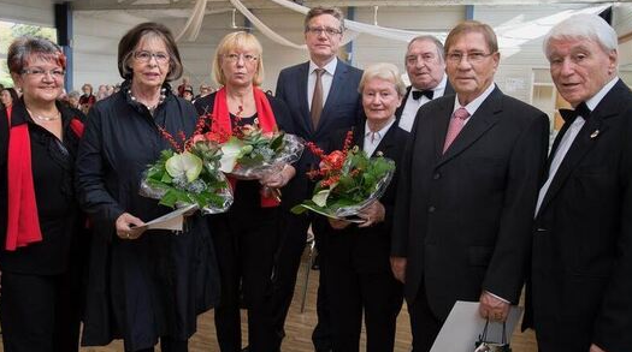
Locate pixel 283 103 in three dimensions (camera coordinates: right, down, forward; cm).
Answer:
(-16, -35, 261)

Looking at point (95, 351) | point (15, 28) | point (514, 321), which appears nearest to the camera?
point (514, 321)

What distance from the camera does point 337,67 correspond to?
9.12 feet

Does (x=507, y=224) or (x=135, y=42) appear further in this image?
(x=135, y=42)

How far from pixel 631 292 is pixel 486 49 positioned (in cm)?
85

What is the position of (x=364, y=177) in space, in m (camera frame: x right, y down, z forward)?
(0.18, 0.00, 1.99)

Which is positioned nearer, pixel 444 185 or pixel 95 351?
pixel 444 185

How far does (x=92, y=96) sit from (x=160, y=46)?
1084cm

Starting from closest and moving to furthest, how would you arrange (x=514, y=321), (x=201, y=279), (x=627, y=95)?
1. (x=627, y=95)
2. (x=514, y=321)
3. (x=201, y=279)

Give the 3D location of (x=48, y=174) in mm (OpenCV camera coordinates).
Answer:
(-985, -5, 2004)

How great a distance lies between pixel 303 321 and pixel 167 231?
191 cm

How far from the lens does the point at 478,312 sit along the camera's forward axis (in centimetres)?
176

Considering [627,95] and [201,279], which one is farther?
[201,279]

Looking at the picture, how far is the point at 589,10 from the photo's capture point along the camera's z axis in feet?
37.1

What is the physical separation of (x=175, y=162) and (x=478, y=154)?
1011 mm

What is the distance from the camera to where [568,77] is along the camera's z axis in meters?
1.51

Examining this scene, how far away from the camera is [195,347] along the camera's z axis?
327 centimetres

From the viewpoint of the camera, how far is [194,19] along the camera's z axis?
642cm

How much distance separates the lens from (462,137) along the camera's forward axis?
1789 millimetres

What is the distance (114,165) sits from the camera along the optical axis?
1.99 meters

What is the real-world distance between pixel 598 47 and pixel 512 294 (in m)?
0.77

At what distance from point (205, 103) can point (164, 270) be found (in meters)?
0.83

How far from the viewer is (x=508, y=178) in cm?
170
